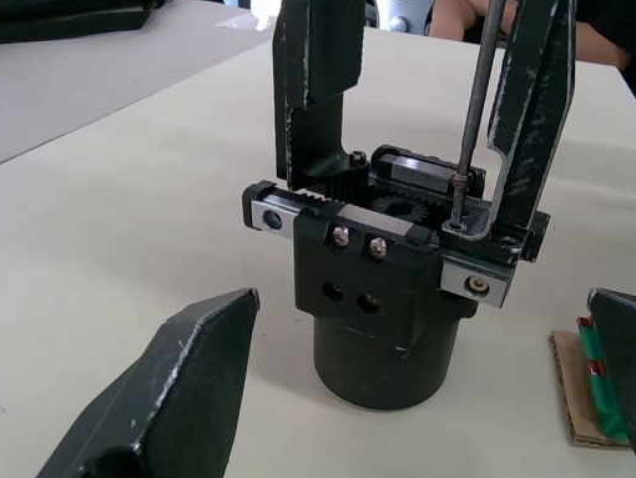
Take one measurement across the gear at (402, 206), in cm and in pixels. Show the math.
Real span: about 1.6 cm
Opposite edges: (376, 199), (427, 214)
Span in the image = sqrt((427 - 376)^2 + (214 - 199)^2) = 53 px
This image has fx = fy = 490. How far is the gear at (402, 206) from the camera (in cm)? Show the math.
Distance = focal length * real span / span in the image = 490 * 1.6 / 53 = 14.8 cm
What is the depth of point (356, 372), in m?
0.150
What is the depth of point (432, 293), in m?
0.125
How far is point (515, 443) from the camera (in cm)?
15.0
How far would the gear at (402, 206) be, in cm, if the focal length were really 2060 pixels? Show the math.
Distance = focal length * real span / span in the image = 2060 * 1.6 / 53 = 62.2 cm
